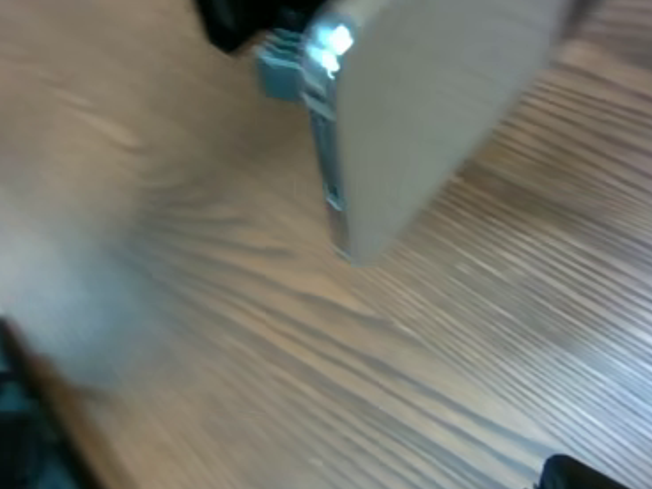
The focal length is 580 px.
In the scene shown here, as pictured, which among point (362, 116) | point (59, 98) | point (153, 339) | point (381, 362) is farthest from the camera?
point (59, 98)

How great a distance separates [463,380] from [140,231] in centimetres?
26.0

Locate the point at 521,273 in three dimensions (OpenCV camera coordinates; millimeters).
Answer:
(89, 14, 274)

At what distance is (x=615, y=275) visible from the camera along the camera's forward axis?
255mm

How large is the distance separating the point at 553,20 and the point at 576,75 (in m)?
0.159

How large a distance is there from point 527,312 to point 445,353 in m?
0.041

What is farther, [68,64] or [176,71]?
[68,64]

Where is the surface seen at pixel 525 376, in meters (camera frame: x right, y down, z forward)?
(0.087, 0.058, 0.261)

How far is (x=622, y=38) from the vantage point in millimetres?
284

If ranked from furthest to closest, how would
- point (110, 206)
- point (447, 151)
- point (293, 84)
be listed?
point (110, 206), point (293, 84), point (447, 151)

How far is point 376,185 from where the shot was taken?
0.122 meters

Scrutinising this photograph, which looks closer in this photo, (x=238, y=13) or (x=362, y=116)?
(x=362, y=116)

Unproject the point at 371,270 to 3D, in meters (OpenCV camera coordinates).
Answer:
(0.023, 0.014, 0.314)

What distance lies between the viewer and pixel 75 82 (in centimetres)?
52.9

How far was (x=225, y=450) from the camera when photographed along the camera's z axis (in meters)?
0.327

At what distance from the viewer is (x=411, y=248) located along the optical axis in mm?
305

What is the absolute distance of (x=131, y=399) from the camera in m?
0.376

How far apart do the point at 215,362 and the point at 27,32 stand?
48.4 cm

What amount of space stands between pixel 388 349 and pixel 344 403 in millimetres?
37

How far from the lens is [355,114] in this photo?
0.100 metres

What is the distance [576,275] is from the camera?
263 millimetres

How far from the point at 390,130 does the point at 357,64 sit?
0.023 metres

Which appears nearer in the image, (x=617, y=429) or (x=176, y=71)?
(x=617, y=429)
